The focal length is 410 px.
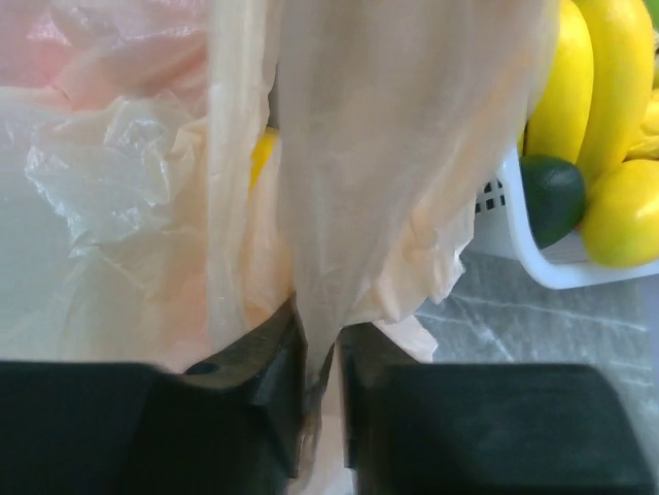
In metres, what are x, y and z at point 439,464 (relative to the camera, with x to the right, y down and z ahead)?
(0.007, 0.016, 0.029)

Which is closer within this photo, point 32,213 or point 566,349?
point 32,213

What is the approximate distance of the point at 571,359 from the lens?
1.297 ft

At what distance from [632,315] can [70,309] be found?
54.2cm

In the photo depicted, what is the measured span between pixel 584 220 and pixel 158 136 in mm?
240

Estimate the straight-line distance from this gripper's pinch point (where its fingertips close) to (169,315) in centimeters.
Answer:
9.9

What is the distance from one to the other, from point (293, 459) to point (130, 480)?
78mm

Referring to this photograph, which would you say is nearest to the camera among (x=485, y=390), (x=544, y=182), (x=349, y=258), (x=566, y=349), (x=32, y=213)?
(x=485, y=390)

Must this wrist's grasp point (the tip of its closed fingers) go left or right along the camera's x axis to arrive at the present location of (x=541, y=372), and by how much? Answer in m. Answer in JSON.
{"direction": "right", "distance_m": 0.023}

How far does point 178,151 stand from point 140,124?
0.079 feet

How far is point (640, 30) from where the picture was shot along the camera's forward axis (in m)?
0.24

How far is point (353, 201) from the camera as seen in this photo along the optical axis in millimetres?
111

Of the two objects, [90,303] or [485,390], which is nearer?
[485,390]

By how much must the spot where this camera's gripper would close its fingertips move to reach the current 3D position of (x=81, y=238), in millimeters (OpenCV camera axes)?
(-119, -22, 46)

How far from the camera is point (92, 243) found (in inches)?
7.72

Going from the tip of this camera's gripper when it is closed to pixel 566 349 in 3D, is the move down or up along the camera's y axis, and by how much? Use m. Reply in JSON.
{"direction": "down", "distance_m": 0.083}

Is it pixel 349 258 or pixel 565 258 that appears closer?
pixel 349 258

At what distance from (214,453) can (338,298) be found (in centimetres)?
6.5

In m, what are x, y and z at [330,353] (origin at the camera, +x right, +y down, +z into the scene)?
(-0.002, 0.030, 0.113)

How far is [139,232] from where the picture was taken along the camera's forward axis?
19.9 cm

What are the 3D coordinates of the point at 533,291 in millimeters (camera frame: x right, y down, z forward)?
(185, 43, 380)

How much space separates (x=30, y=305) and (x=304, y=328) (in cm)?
15.9

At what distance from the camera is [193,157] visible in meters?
0.20

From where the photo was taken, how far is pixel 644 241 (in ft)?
0.71

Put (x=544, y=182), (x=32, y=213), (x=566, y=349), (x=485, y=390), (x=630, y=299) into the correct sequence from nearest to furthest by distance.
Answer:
1. (x=485, y=390)
2. (x=32, y=213)
3. (x=544, y=182)
4. (x=566, y=349)
5. (x=630, y=299)

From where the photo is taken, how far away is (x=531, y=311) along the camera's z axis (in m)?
0.37

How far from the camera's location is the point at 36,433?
31mm
